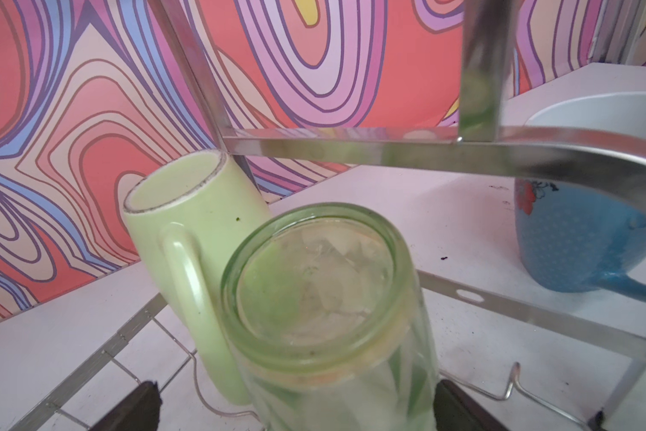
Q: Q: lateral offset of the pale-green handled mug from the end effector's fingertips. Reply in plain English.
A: It comes to 4.4 cm left.
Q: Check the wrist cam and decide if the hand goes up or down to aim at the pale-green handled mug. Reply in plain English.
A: Move the hand up.
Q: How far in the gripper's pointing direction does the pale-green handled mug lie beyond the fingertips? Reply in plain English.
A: Roughly 6.1 cm ahead of the tips.
